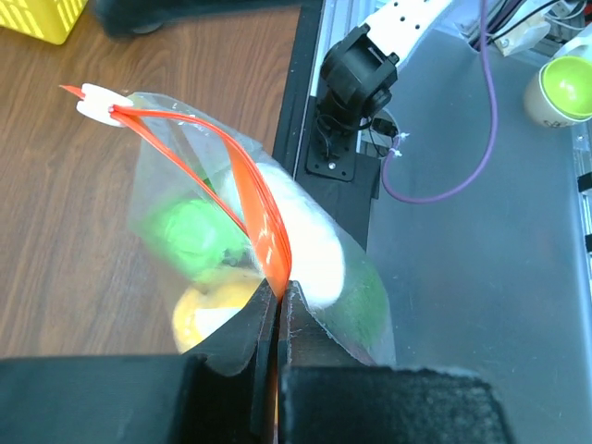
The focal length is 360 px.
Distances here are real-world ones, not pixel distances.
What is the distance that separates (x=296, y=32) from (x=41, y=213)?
44.6 centimetres

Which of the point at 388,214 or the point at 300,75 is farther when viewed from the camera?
the point at 300,75

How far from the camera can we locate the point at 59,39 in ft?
1.458

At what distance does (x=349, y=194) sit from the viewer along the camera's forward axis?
506mm

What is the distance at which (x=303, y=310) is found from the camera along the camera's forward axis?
105mm

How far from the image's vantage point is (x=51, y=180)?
41.2cm

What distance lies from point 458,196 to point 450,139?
10.1 centimetres

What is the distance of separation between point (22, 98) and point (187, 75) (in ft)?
0.650

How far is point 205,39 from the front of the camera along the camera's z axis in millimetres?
525

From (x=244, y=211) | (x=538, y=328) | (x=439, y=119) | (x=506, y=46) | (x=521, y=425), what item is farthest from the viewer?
(x=506, y=46)

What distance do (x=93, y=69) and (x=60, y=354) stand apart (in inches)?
13.82

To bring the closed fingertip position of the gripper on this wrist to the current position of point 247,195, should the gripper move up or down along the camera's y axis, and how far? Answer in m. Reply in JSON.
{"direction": "up", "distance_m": 0.035}

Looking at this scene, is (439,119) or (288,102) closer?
(288,102)

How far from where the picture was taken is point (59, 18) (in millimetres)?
426

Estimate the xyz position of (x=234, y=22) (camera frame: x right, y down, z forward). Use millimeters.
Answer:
(-104, -310, 548)

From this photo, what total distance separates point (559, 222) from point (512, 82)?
0.896 ft

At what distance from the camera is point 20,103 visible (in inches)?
16.83

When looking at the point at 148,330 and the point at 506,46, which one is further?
the point at 506,46

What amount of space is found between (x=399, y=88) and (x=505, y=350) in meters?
0.428

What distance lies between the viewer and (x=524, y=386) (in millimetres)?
493

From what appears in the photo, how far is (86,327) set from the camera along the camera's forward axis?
379 mm

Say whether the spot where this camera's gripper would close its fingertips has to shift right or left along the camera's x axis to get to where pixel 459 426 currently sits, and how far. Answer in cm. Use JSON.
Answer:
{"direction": "right", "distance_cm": 2.1}

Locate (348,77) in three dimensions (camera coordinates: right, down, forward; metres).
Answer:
(0.052, -0.167, 0.406)

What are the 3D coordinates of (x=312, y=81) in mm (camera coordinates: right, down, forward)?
(16, -221, 554)

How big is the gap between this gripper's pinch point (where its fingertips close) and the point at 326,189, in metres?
0.360

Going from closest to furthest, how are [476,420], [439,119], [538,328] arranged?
[476,420] → [538,328] → [439,119]

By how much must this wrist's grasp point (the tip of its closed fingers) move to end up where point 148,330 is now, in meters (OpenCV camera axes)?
(-0.161, 0.092, 0.246)
